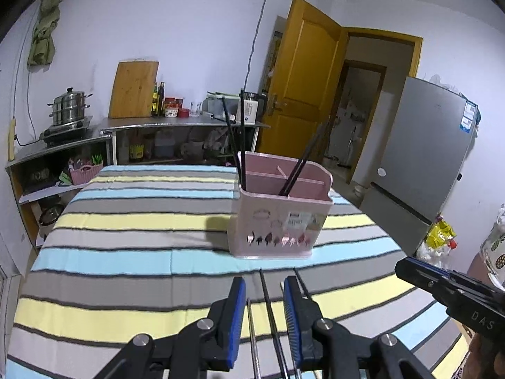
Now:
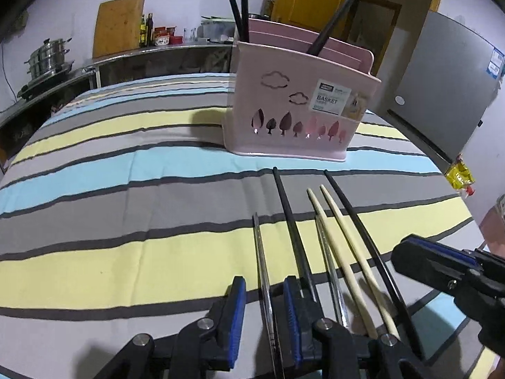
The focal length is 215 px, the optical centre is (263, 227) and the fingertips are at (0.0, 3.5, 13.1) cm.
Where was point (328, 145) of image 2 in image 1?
[297, 249]
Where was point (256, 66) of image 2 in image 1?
[249, 207]
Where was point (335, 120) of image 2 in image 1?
[301, 233]
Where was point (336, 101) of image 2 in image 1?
[302, 222]
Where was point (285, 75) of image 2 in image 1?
[267, 211]
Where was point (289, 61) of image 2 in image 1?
[270, 203]
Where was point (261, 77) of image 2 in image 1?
[253, 213]
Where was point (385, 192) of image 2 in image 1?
[336, 278]
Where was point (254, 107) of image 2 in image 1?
[249, 230]
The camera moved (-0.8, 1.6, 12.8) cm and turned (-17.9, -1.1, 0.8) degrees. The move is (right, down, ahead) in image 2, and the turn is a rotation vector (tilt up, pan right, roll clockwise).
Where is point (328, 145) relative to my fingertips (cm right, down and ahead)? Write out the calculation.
Same point in image 1: (297, 249)
Lens distortion: too large to triangulate
Depth ≈ 21.8 cm
Right of the camera ≈ 7.2 cm
Down from the camera ≈ -9.0 cm
From the fingertips = (right, down, depth) - fingertips = (7.2, -9.0, 21.8) - (0.0, 3.5, 13.1) = (7.2, -12.5, 8.7) cm
Would closing now pinch that exact spot? no
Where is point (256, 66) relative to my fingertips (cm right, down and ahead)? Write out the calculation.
Same point in image 1: (249, 207)
Lens distortion: too large to triangulate
Depth ≈ 13.7 cm
Right of the camera ≈ -0.6 cm
Down from the camera ≈ -12.9 cm
From the fingertips = (right, down, depth) - fingertips = (-0.6, -12.9, 13.7) - (0.0, 3.5, 13.1) = (-0.6, -16.4, 0.6) cm
Would closing now pinch that exact spot? no
